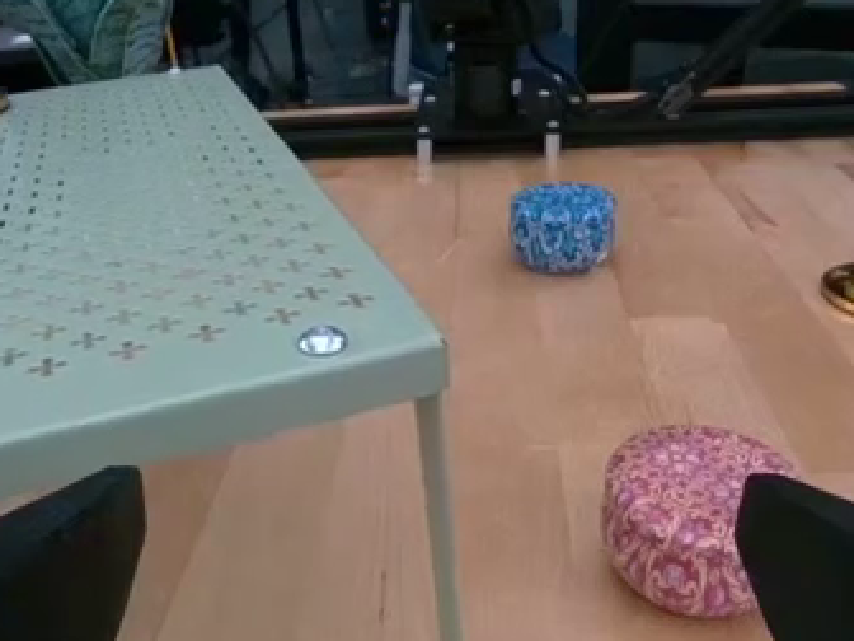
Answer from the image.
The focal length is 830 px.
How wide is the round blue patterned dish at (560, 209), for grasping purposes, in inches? ~2.3 inches
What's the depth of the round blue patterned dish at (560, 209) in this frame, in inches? ~19.2 inches
